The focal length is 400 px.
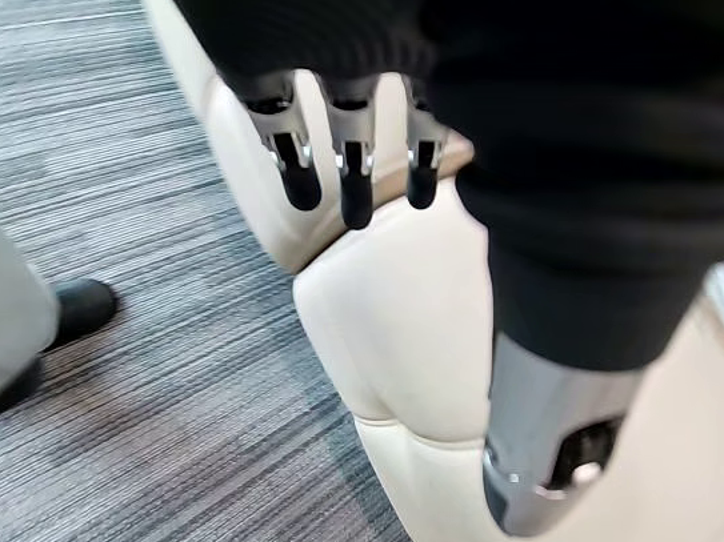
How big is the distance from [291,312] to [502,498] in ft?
1.975

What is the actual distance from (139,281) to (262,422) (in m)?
0.270

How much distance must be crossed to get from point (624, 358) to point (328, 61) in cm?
6.6

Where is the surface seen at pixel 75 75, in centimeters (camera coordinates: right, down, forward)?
(-43.3, -29.7, 66.8)

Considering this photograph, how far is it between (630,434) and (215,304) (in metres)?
0.553

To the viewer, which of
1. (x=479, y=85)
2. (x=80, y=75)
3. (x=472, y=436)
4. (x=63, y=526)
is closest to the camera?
(x=479, y=85)

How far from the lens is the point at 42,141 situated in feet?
2.055

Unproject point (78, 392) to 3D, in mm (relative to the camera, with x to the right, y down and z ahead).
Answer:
(-364, 157, 552)

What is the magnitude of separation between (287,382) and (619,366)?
2.025 feet

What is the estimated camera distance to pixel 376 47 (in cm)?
6.2

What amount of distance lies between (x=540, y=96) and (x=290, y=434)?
0.640 metres

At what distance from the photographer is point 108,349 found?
0.576 meters

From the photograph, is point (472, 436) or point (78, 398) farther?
point (78, 398)

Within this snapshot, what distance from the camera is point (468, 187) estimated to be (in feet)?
0.204

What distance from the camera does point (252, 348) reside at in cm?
63.4

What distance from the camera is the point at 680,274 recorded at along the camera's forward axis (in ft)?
0.169

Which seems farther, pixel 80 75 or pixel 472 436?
pixel 80 75

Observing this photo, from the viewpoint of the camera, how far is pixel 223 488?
1.866 feet

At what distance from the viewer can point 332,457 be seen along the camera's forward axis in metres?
0.621

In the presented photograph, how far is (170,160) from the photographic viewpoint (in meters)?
0.675

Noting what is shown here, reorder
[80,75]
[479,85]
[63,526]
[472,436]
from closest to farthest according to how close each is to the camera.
1. [479,85]
2. [472,436]
3. [63,526]
4. [80,75]

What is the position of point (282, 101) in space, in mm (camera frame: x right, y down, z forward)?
(-22, -48, 119)
